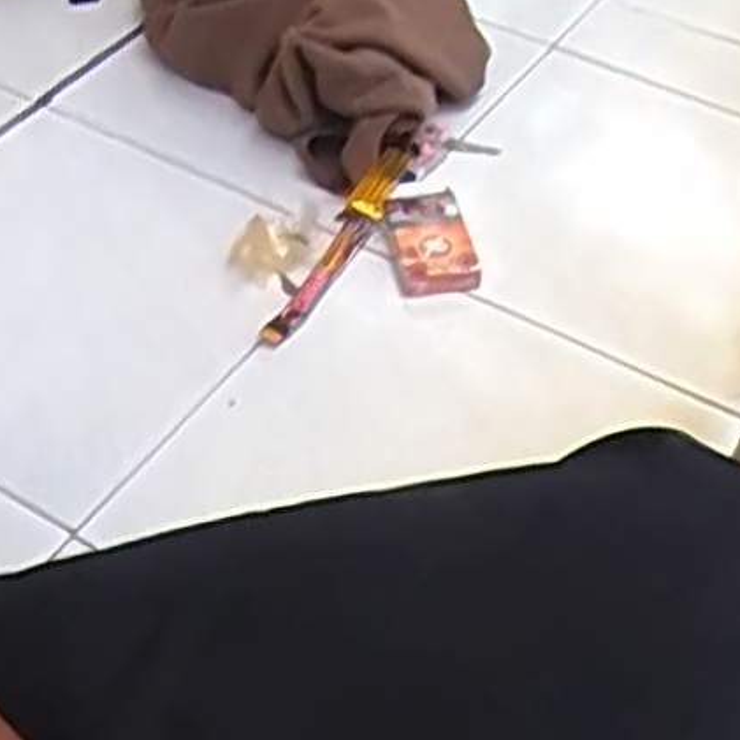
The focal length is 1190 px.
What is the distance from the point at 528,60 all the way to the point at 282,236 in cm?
35.6

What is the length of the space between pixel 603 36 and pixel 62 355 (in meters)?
0.569

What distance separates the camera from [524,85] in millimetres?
1065

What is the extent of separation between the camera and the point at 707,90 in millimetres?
1011

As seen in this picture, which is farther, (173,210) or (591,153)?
(591,153)

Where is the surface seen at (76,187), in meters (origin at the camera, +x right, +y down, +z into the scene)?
(-0.219, -0.136, 0.904)

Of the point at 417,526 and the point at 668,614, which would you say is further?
the point at 417,526

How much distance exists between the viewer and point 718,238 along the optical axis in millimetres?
1041

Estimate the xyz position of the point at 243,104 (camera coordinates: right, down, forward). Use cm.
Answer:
(-10.0, -20.9, 95.7)

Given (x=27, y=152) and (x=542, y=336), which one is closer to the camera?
(x=542, y=336)

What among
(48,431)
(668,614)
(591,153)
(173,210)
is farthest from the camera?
(591,153)

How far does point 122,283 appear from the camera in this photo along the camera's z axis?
2.718ft

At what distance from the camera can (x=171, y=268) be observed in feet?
2.763

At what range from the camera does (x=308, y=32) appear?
0.855 meters

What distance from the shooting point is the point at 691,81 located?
1020 millimetres

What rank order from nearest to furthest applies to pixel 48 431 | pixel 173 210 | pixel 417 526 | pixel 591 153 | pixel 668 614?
1. pixel 668 614
2. pixel 417 526
3. pixel 48 431
4. pixel 173 210
5. pixel 591 153

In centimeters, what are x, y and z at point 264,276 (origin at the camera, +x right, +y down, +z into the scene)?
(-7.3, -6.4, 83.3)

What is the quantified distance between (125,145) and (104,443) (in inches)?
11.84

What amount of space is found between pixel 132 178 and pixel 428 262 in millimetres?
244

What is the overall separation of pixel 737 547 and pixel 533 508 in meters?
0.053

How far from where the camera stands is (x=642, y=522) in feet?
0.985

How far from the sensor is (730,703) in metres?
0.292

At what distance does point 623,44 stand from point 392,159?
0.284m
